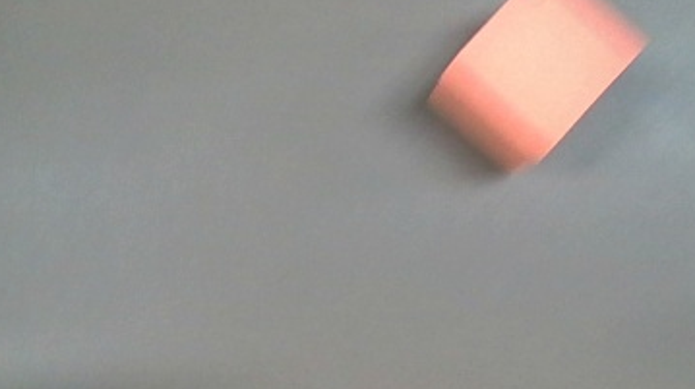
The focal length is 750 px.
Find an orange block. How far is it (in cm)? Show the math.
Pixel: (556, 45)
Opposite edges: (487, 24), (584, 113)
Span in the image = √((584 - 487)² + (113 - 24)²) = 132 px
Real span ≈ 5.9 cm
Depth = focal length × real span / span in the image = 750 × 5.9 / 132 = 33.5 cm
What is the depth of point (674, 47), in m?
0.39
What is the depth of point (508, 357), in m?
0.40
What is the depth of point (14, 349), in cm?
39.9
